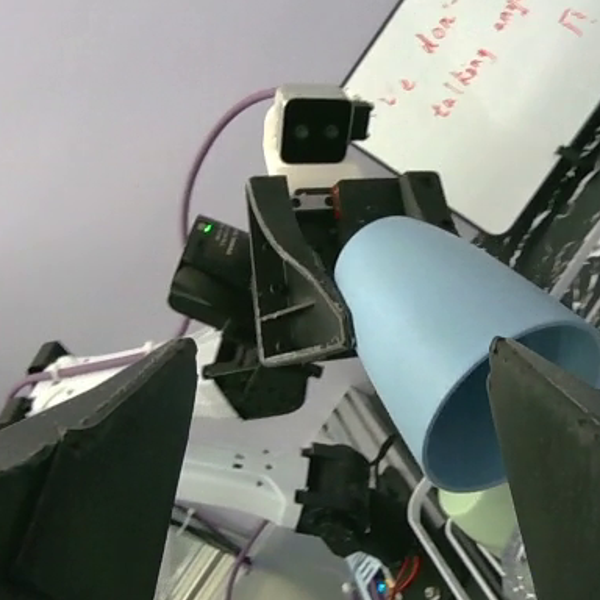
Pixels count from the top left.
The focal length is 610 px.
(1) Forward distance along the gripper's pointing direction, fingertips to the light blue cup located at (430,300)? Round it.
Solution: 2 inches.
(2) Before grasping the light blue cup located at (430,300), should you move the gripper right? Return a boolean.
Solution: True
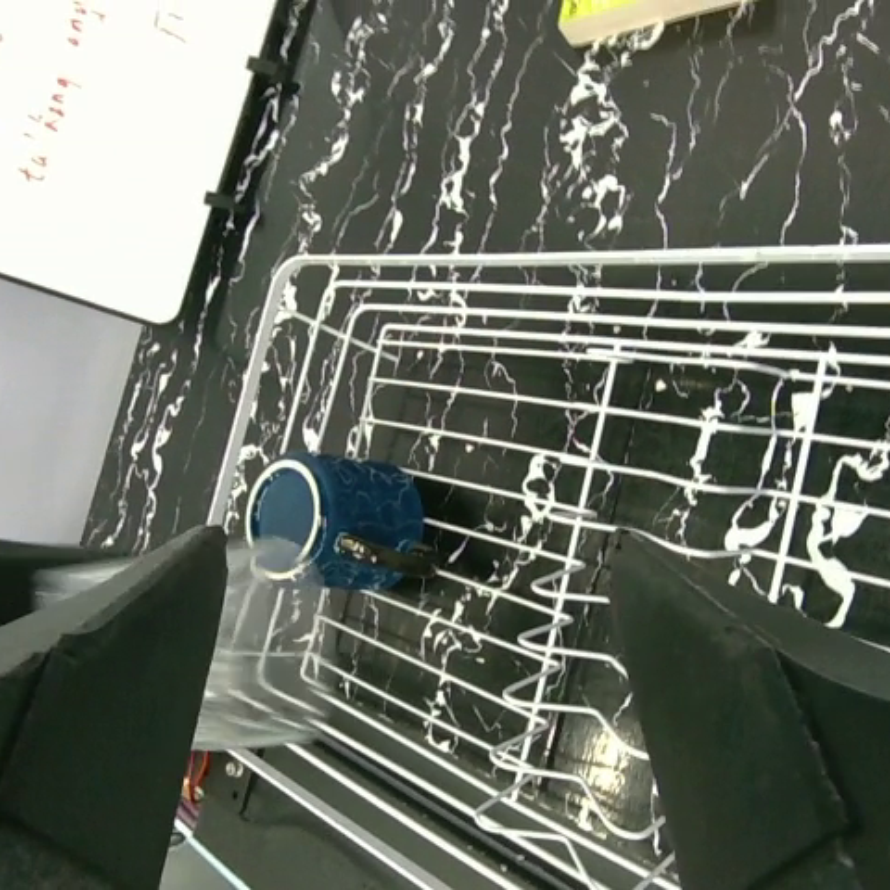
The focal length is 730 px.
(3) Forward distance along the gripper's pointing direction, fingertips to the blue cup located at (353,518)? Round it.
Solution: 7 inches.
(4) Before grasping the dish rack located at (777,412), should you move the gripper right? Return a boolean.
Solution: True
